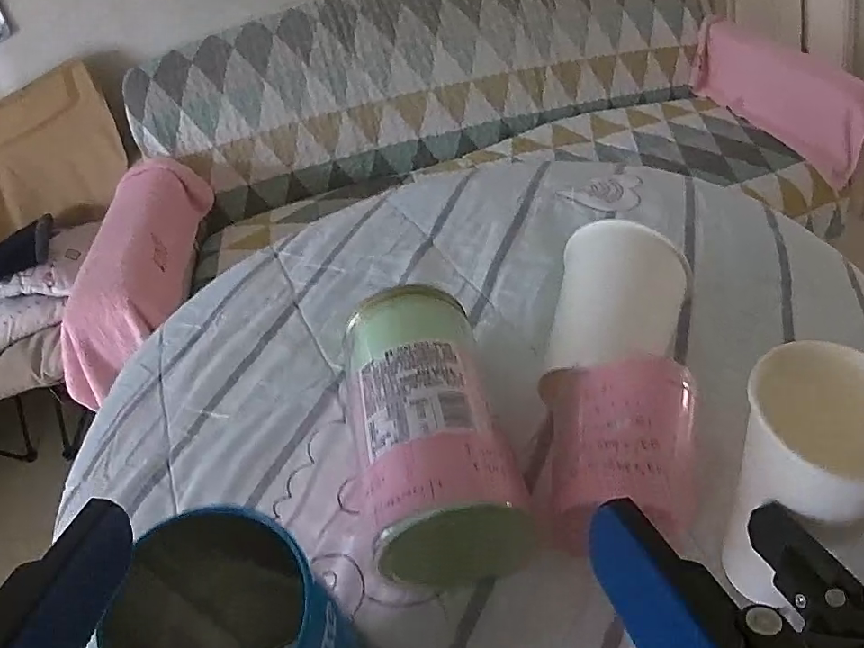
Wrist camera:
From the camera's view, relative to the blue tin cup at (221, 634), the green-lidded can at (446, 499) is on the right.
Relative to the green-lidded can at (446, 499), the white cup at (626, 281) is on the right in the image.
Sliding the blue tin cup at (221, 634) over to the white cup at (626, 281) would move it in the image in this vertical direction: up.
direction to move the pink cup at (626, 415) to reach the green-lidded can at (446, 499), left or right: left
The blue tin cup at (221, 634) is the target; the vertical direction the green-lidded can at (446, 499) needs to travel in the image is down.
